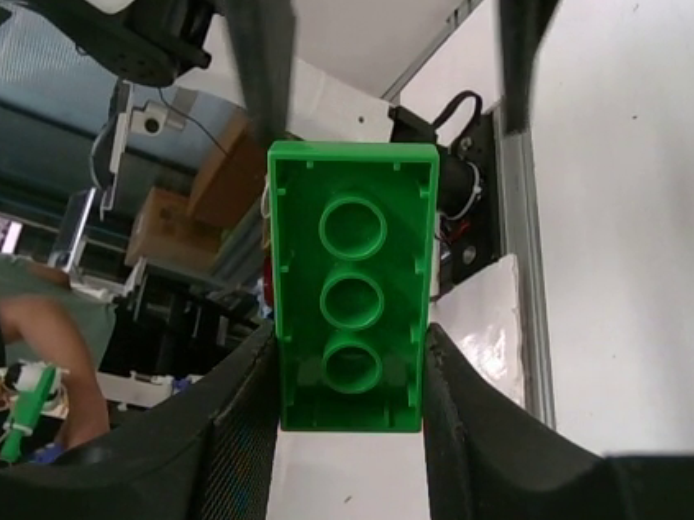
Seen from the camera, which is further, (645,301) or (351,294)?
(645,301)

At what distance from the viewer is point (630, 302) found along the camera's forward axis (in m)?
0.469

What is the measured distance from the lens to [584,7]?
0.636 metres

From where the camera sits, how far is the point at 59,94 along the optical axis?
4.378 metres

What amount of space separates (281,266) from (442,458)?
0.051 meters

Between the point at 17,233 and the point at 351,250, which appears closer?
the point at 351,250

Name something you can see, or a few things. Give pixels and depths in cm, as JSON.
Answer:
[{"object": "green lego brick", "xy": [351, 286], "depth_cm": 13.2}]

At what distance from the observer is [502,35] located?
0.150m

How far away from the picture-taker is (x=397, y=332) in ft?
0.442

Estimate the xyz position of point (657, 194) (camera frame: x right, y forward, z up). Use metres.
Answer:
(0.237, 0.478, 0.050)

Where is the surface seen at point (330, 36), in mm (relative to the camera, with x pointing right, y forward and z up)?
(-24, 961, 333)

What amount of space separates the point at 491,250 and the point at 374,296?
1.728ft

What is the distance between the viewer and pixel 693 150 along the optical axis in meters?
0.460

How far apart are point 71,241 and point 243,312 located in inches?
35.57

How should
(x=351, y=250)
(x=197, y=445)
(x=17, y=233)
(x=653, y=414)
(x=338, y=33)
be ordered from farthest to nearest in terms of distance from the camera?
(x=17, y=233) → (x=338, y=33) → (x=653, y=414) → (x=351, y=250) → (x=197, y=445)

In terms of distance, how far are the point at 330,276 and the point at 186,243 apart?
4934mm

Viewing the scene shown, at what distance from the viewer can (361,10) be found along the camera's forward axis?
916 mm

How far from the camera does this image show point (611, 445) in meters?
0.446
